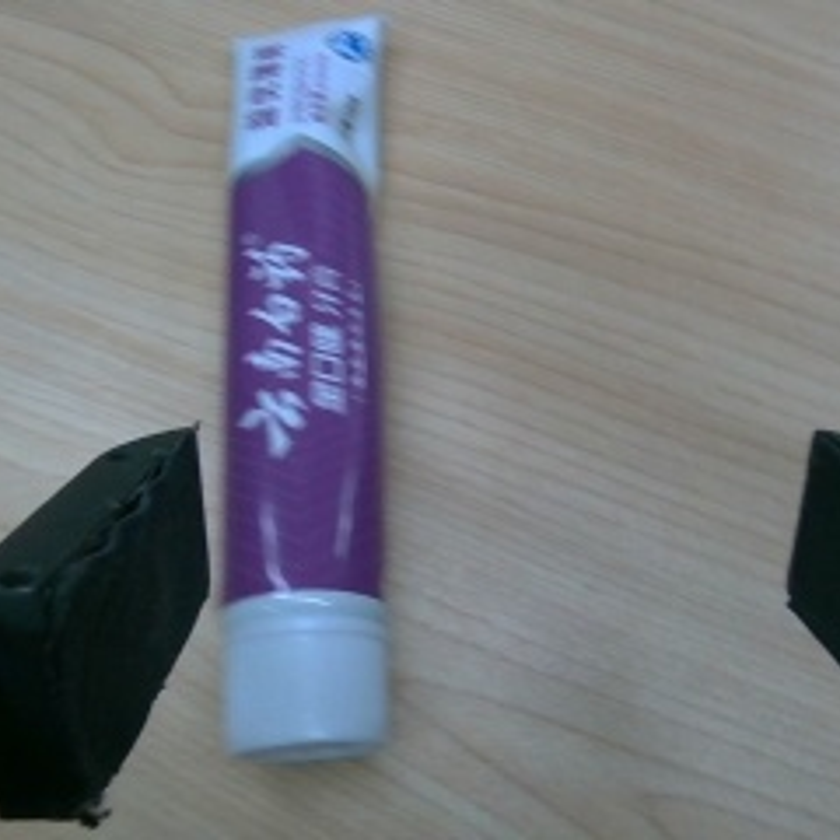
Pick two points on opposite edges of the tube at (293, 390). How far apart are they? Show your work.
True size ≈ 3.0 cm
Endpoints: (225, 390), (379, 390)
Size in the image = 379 − 225 = 154 px
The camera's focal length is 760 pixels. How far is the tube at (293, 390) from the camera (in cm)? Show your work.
Depth = focal length × true size / size in the image = 760 × 3.0 / 154 = 14.8 cm
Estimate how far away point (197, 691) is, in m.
0.14
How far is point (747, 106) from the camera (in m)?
0.22
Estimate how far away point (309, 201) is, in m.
0.17
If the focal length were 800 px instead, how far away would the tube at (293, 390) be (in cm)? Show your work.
Depth = focal length × true size / size in the image = 800 × 3.0 / 154 = 15.6 cm
